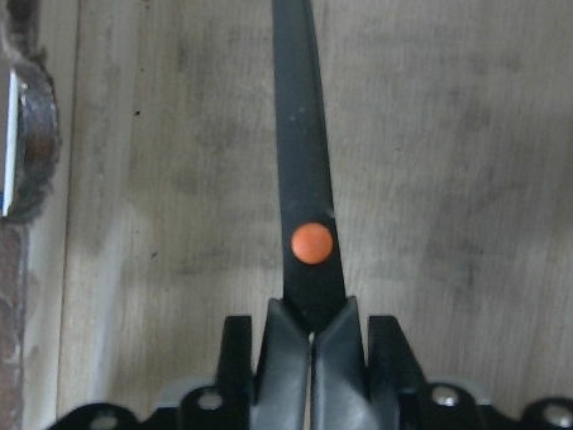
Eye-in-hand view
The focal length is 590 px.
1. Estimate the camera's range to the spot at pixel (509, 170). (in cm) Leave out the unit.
20.6
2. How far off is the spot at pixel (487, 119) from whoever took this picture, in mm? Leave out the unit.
203
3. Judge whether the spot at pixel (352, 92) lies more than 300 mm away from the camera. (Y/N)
N
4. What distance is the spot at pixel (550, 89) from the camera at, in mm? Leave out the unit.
204
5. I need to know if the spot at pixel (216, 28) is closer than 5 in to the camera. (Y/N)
N
